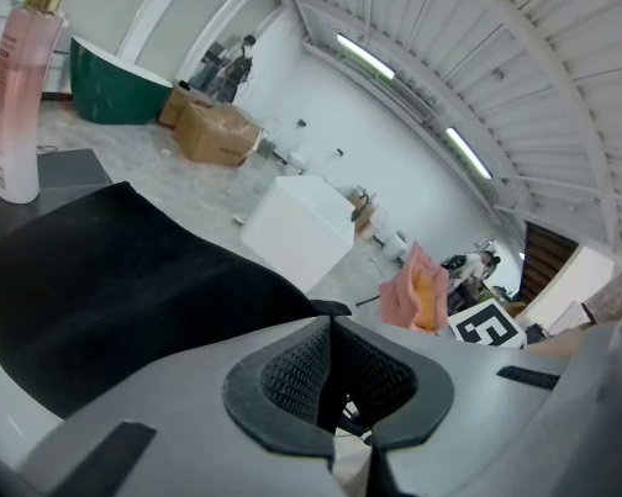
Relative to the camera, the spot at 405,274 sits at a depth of 1.51 metres.
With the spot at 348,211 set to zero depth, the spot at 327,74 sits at 1.15 metres.
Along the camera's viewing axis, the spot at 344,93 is 3.33 metres out.
